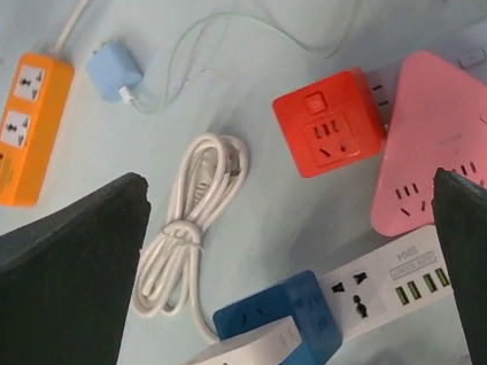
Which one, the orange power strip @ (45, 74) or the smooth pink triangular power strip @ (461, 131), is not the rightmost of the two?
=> the orange power strip
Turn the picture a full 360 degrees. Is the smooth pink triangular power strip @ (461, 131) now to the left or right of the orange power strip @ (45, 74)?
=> right
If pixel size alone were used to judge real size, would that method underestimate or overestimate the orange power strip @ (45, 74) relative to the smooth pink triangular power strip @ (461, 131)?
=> underestimate
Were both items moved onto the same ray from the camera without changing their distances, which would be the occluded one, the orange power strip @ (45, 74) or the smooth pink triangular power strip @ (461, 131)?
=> the orange power strip
